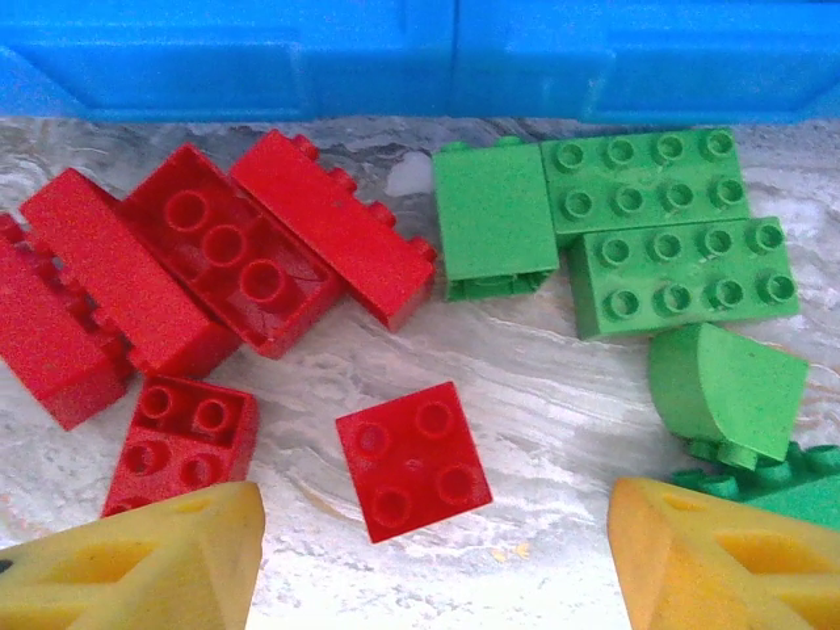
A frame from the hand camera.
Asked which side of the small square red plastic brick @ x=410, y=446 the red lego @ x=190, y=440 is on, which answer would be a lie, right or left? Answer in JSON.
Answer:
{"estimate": "right"}
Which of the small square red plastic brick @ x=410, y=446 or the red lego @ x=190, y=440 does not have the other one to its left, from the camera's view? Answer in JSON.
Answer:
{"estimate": "the red lego"}
